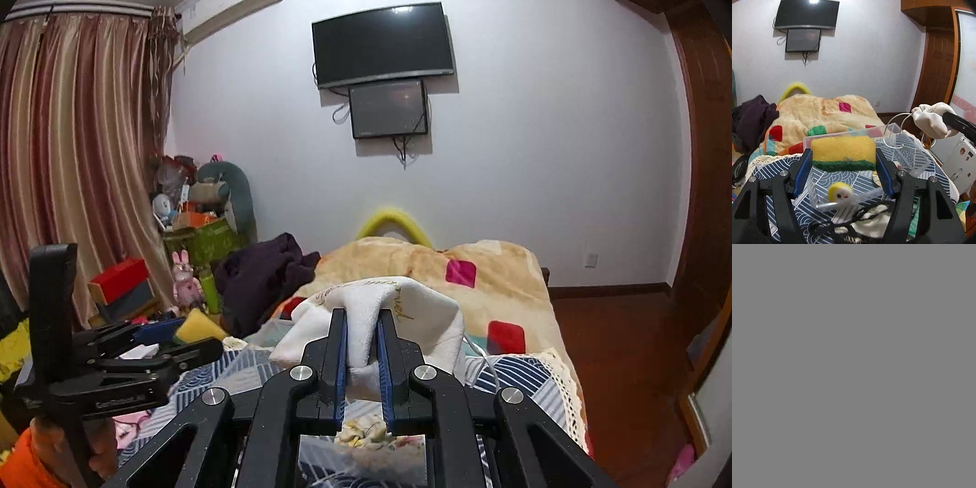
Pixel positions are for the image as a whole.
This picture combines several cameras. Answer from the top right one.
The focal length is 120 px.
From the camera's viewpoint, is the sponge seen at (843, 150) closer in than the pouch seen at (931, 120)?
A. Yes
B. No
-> A
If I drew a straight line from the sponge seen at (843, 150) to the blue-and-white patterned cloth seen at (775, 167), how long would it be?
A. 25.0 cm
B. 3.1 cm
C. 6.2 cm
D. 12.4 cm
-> A
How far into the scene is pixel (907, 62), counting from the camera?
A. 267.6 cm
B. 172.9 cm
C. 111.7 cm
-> B
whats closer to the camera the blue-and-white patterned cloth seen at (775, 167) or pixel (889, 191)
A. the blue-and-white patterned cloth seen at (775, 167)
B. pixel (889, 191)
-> B
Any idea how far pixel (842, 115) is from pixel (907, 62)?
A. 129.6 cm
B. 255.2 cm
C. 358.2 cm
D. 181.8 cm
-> D
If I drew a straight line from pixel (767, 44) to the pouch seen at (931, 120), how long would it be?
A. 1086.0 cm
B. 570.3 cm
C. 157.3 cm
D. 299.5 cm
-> C
